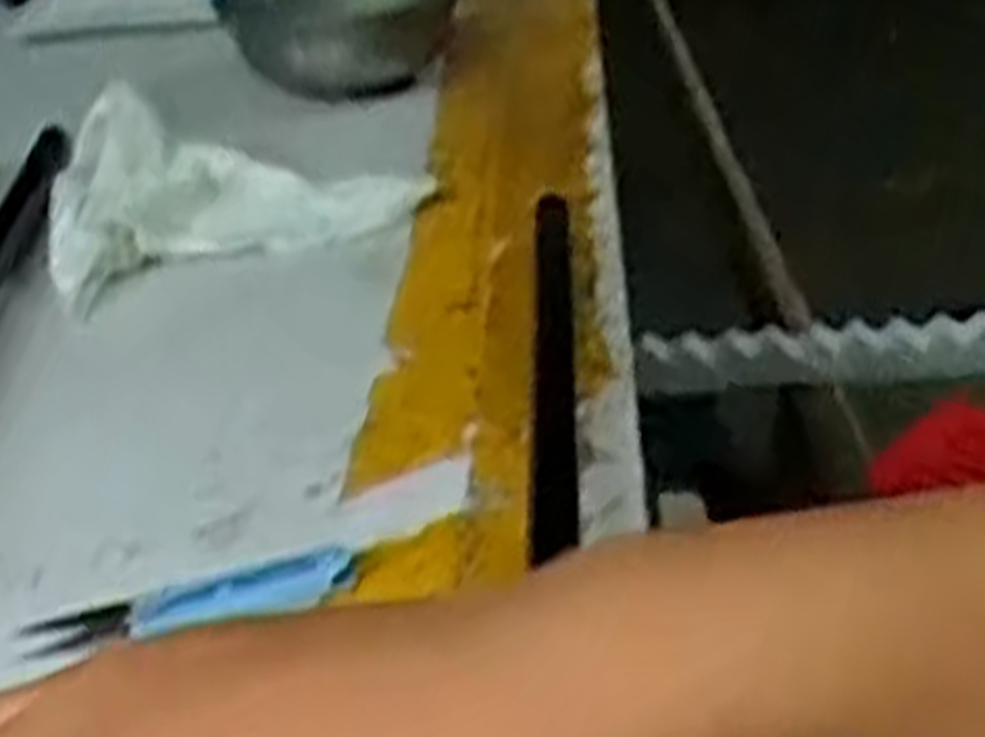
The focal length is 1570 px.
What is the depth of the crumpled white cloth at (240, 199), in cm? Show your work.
Endpoints: (54, 289), (433, 179)
Actual size ≈ 19.4 cm
Size in the image = √((433 - 54)² + (289 - 179)²) = 395 px
Depth = focal length · actual size / size in the image = 1570 · 19.4 / 395 = 77.1 cm
